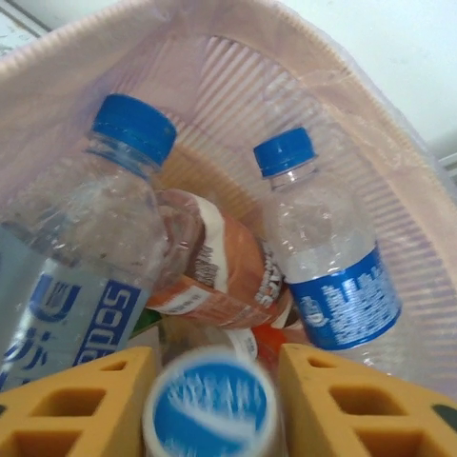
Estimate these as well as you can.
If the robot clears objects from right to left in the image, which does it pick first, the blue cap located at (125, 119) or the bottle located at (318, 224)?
The bottle
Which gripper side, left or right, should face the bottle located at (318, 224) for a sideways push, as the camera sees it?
Right
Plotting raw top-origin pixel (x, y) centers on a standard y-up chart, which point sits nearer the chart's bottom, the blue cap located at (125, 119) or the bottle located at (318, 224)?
The blue cap
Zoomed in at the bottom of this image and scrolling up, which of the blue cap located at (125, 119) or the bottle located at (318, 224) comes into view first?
The bottle
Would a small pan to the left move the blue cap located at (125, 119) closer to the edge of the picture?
No
